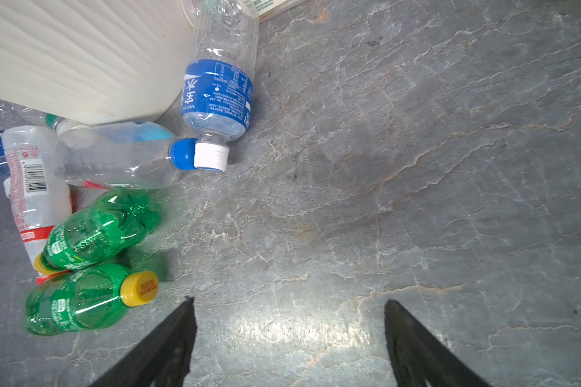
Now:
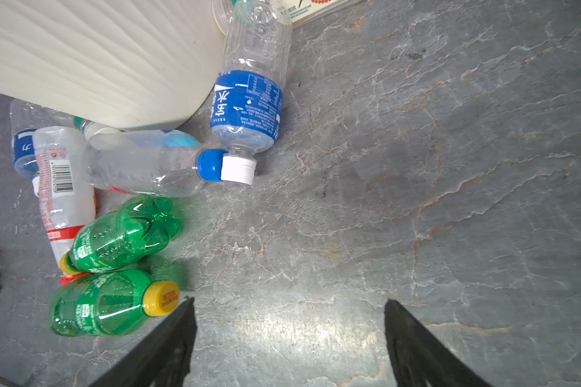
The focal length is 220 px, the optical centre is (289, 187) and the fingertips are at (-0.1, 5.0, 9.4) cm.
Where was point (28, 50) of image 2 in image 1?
out of view
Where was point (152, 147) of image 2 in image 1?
[124, 138]
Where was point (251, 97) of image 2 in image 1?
[218, 84]
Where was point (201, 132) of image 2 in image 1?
[176, 125]
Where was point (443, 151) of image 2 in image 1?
[401, 129]
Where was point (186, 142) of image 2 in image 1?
[160, 134]
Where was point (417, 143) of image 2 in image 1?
[377, 123]
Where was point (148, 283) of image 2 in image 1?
[126, 275]
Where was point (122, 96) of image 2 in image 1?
[93, 90]
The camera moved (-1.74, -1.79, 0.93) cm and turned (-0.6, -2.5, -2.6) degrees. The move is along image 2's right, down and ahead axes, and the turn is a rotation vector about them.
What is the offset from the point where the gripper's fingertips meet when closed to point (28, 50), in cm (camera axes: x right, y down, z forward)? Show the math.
Same point in image 1: out of view, so can't triangulate
Estimated depth ≈ 15.4 cm
Right of the camera ≈ -18.3 cm
Down from the camera ≈ -9.0 cm
Offset = (right, down, depth) − fingertips = (-18.3, -9.0, 15.4) − (-0.1, 5.0, 9.4) = (-18.2, -14.0, 6.0) cm
Would the fingertips close on that exact spot? no
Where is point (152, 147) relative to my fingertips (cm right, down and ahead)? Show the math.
Same point in image 1: (124, 138)
Lens distortion: small
Corrected for the turn = (124, 138) rotated by (0.6, 2.5, 2.6) degrees = (140, 130)
Disparity in y = 130 − 147 = -17 px
Pixels from centre = 130 − 187 = -57 px
Depth = (focal length × move down − pixels from centre × move ahead) / disparity = (220 × (-1.79) − (-57) × 0.93) / (-17) = (-393.8 − (-53.01)) / (-17) = -340.79 / (-17) = 20.0 cm
Right of the camera ≈ -12.5 cm
Down from the camera ≈ -3.5 cm
Offset = (right, down, depth) − fingertips = (-12.5, -3.5, 20.0) − (-0.1, 5.0, 9.4) = (-12.4, -8.5, 10.6) cm
Would the fingertips close on that exact spot? no
